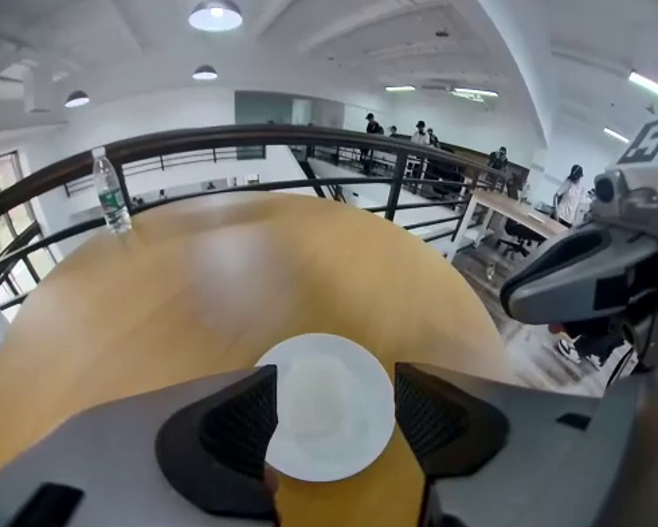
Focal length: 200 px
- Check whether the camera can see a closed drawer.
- No
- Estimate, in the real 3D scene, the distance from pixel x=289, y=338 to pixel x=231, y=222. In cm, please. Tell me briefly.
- Measured point to point, pixel x=289, y=338 and pixel x=231, y=222 are 36.2 centimeters apart.
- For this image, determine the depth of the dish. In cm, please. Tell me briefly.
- Relative to the camera, the dish sits at a depth of 17.7 centimeters.
